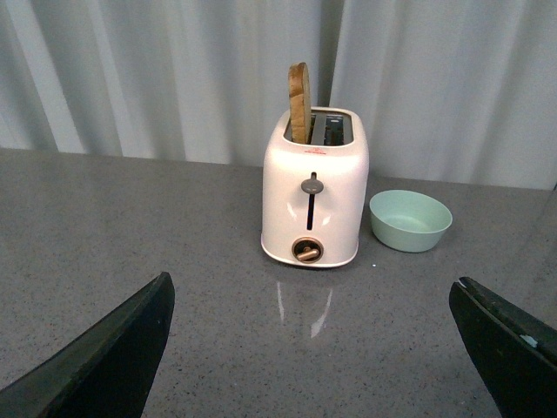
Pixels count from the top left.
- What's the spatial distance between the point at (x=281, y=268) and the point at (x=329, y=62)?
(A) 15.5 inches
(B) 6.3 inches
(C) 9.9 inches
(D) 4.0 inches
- (A)
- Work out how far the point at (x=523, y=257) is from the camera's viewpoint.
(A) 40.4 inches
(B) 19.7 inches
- (B)
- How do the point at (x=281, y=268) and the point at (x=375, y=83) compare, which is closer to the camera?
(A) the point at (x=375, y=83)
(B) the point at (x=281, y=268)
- (B)
